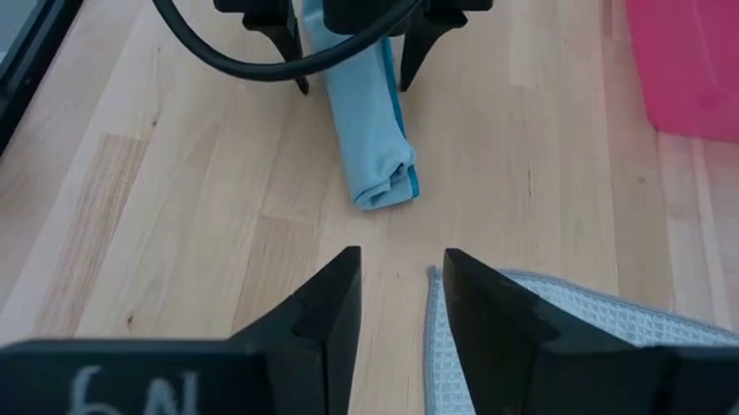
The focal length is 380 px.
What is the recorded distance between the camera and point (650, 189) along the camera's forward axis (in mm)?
323

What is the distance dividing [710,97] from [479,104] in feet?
0.579

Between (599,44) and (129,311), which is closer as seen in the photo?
(129,311)

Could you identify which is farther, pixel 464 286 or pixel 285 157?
pixel 285 157

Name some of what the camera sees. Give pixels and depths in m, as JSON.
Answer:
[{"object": "pale blue-teal microfiber towel", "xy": [372, 127], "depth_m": 0.275}]

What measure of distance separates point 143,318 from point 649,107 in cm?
45.7

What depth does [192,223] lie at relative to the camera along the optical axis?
27.0 centimetres

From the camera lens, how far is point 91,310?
9.66 inches

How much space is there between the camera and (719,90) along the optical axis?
0.284m

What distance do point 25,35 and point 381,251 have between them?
33.7 cm

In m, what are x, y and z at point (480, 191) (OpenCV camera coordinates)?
(0.091, -0.013, 0.303)

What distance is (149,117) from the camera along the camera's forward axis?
0.962ft

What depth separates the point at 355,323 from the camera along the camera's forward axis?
0.091 metres

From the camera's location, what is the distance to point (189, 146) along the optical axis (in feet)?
0.947

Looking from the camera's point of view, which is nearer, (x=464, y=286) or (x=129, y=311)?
(x=464, y=286)

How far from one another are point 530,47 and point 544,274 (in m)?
0.220

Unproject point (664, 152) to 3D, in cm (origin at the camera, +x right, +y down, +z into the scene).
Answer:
(27.0, -5.1, 33.7)

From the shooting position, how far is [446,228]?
11.42 inches
